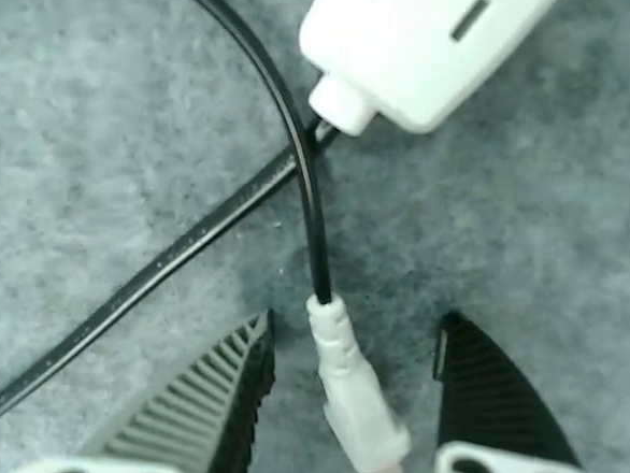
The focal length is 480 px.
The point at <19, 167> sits 109 mm from the camera.
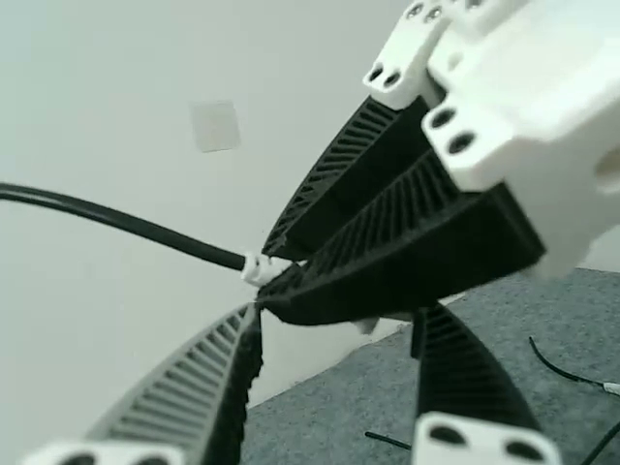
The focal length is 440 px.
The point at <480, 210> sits 77 mm from the camera.
